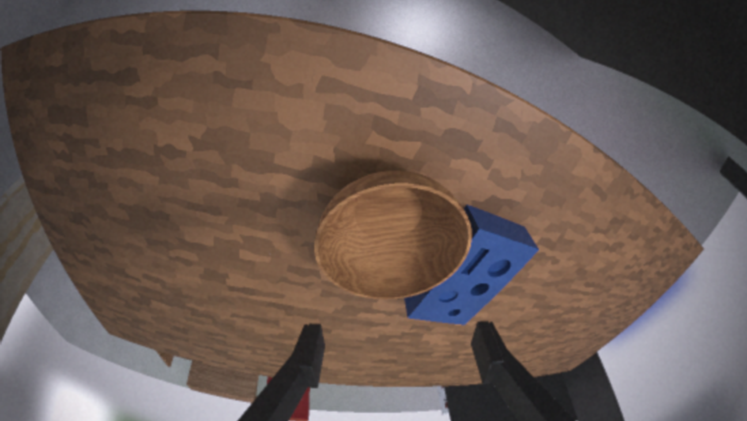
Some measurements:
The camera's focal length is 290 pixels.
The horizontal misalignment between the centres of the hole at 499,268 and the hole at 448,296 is 63 mm.
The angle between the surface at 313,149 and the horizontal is 0 degrees.
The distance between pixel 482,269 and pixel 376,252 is 108 mm.
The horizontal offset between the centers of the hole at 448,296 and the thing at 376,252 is 110 mm.
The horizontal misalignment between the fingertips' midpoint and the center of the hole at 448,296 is 145 mm.
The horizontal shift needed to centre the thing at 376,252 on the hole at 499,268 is 124 mm.
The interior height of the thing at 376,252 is 49 mm.
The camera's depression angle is 53 degrees.
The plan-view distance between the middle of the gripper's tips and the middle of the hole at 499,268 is 150 mm.
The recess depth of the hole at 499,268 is 8 mm.
